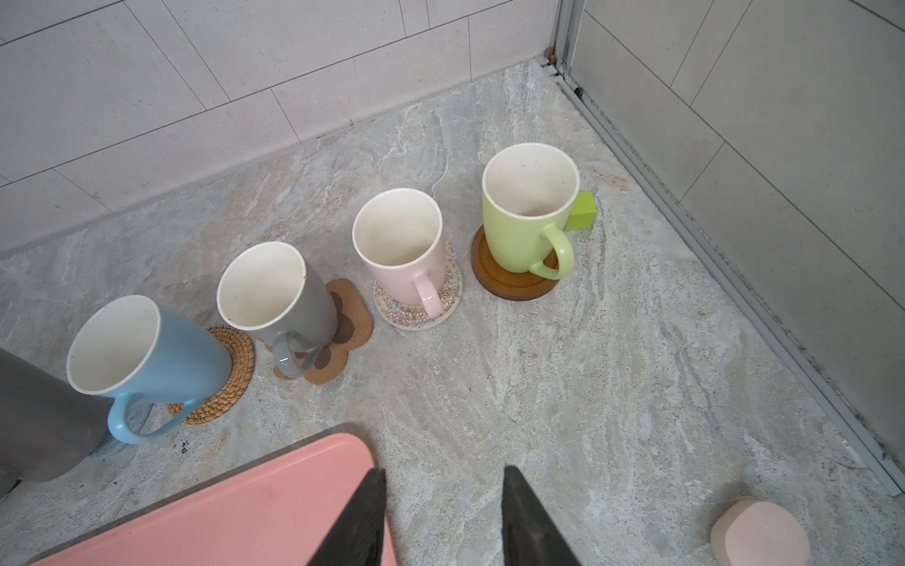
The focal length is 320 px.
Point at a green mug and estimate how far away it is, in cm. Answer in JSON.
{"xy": [530, 205], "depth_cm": 34.2}
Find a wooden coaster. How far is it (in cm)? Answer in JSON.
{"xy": [514, 287], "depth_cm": 35.3}
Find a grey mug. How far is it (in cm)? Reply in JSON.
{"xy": [274, 294], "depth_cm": 32.4}
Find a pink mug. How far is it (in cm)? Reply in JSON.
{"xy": [399, 245], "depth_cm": 33.6}
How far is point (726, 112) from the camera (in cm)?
33.9
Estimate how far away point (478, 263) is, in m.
0.369
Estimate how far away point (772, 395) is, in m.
0.288
